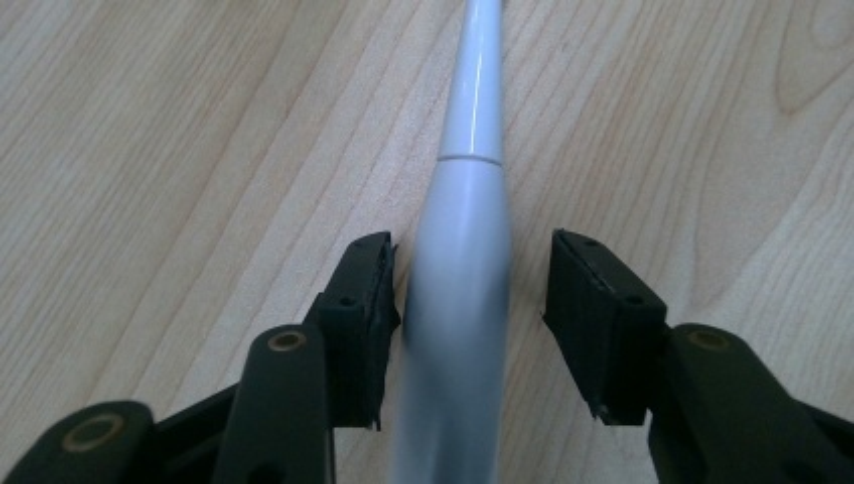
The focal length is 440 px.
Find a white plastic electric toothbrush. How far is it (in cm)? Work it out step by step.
Location: (454, 317)
Opposite edges: (417, 239), (511, 246)
Apparent size = sqrt((511 - 417)^2 + (246 - 239)^2) = 94 px
Real size ≈ 2.0 cm
Distance from the camera = focal length * real size / apparent size = 440 * 2.0 / 94 = 9.4 cm
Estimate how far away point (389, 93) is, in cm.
11.8
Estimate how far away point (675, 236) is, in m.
0.112
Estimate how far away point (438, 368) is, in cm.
8.5
